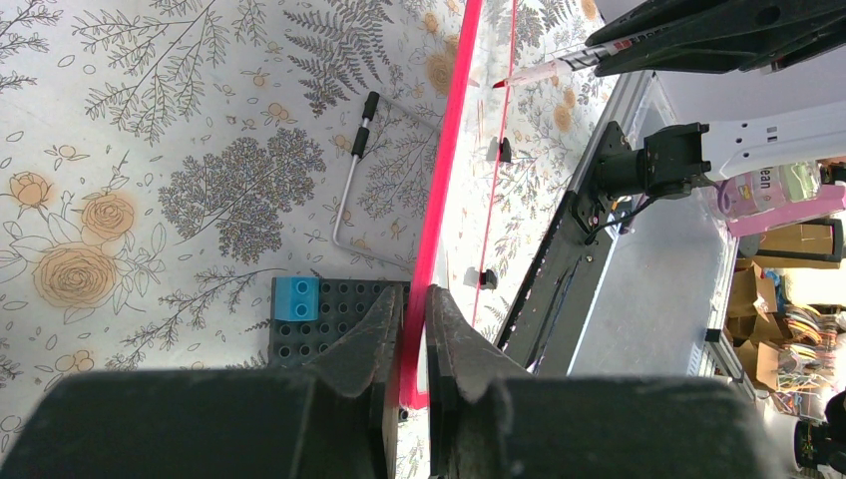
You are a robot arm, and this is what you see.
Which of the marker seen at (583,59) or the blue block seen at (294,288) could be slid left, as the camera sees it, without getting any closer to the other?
the blue block
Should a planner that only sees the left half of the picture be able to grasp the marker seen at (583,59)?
no
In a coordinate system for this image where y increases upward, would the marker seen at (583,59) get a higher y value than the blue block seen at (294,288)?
yes
